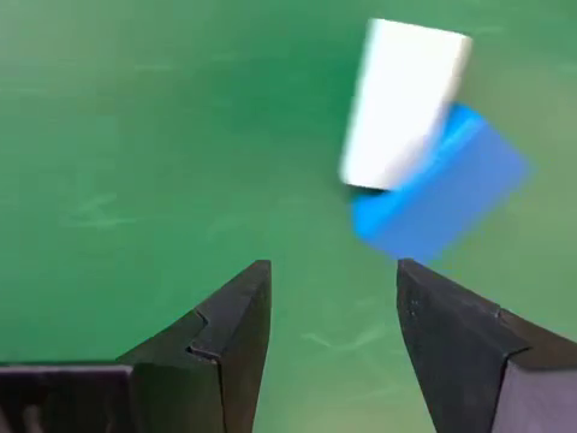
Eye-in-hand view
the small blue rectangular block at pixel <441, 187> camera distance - 0.153 m
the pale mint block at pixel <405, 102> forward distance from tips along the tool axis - 0.062 m
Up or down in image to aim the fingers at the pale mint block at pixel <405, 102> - up
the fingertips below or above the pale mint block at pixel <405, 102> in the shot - below
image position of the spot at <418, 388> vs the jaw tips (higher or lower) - lower
